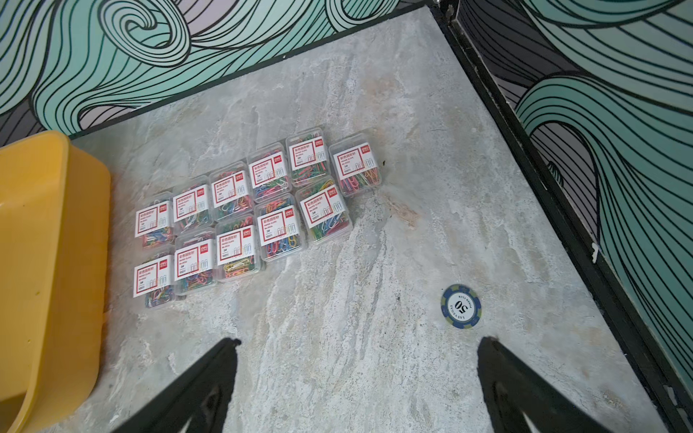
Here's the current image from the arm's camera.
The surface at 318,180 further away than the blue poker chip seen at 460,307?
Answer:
yes
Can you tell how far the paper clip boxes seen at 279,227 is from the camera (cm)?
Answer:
Estimated at 29.0 centimeters.
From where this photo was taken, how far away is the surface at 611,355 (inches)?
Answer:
9.2 inches from the camera.
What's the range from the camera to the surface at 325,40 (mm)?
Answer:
Roughly 430 millimeters.
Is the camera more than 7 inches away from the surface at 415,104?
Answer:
yes
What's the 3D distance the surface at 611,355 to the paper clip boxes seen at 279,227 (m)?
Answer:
My estimate is 0.359 meters.
